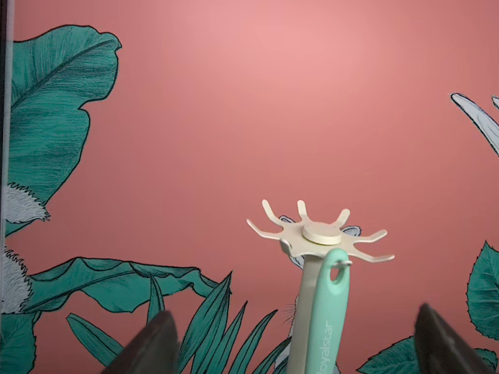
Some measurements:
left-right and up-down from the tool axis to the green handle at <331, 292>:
0.022m right and 0.065m down.
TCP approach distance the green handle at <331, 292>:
0.065m.
